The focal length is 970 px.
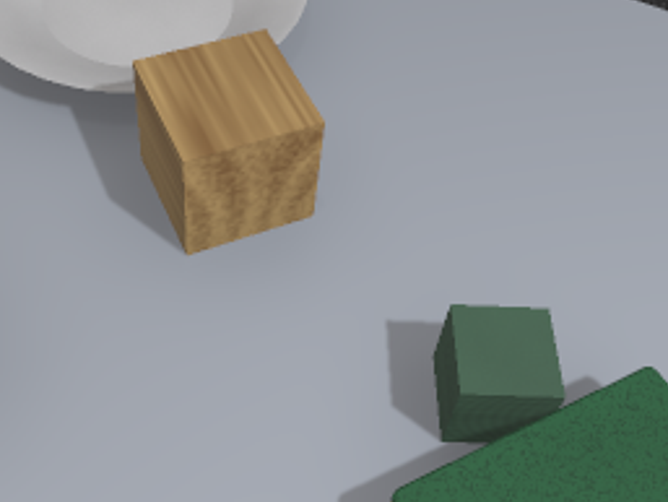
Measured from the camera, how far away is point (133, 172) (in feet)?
1.154

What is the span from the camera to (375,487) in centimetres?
28.8

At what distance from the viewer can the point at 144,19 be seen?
0.396 meters

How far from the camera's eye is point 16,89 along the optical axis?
14.61 inches

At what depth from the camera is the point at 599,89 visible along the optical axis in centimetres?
40.2

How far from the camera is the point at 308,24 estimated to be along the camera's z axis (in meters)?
0.410

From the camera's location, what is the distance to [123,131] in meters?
0.363

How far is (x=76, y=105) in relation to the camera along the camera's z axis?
0.369 meters
